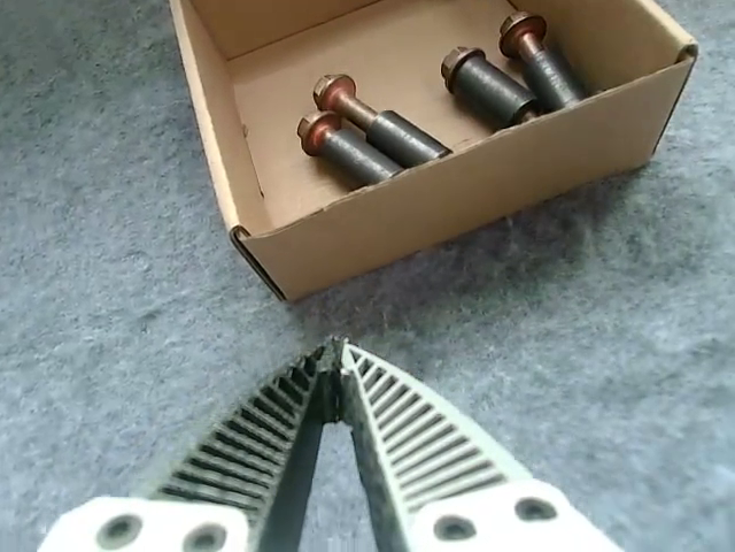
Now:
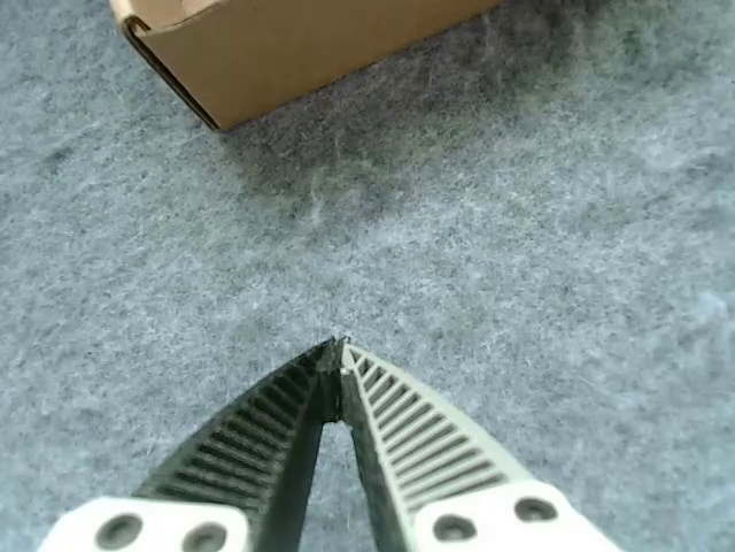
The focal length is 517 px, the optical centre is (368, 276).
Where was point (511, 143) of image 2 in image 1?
[536, 322]
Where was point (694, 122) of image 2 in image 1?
[695, 311]
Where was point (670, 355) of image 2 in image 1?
[694, 527]
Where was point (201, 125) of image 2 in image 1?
[271, 296]
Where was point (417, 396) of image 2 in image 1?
on the gripper
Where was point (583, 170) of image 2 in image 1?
[600, 349]
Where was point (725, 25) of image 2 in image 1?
[713, 233]
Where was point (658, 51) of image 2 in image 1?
[658, 251]
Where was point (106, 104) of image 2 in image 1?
[194, 276]
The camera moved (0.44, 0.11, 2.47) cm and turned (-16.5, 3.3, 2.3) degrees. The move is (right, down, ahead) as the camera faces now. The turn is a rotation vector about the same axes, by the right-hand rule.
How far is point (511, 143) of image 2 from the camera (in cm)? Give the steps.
Same point in image 1: (536, 322)
Lens distortion: small
With the camera's turn undone = (536, 322) rotated by (16.5, -3.3, -2.3) degrees = (505, 166)
Shift in y = 166 − 143 = 23 px
Pixels from centre = 166 − 276 = -110 px
Depth = (focal length × move down − pixels from centre × move ahead) ÷ shift = (517 × 0.11 − (-110) × 2.47) ÷ 23 = (56.87 − (-271.7)) ÷ 23 = 328.57 ÷ 23 = 14.3 cm
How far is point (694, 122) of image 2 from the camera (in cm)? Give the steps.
Same point in image 1: (695, 311)
Lens distortion: small
With the camera's turn undone = (695, 311) rotated by (16.5, -3.3, -2.3) degrees = (660, 149)
Shift in x = 660 − 694 = -34 px
Pixels from centre = 660 − 368 = 292 px
Depth = (focal length × move right − pixels from centre × move ahead) ÷ shift = (517 × 0.44 − 292 × 2.47) ÷ (-34) = (227.48 − 721.24) ÷ (-34) = -493.76 ÷ (-34) = 14.5 cm
